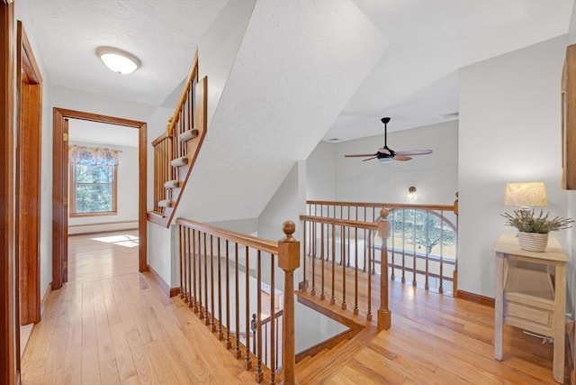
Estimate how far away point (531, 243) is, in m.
1.634
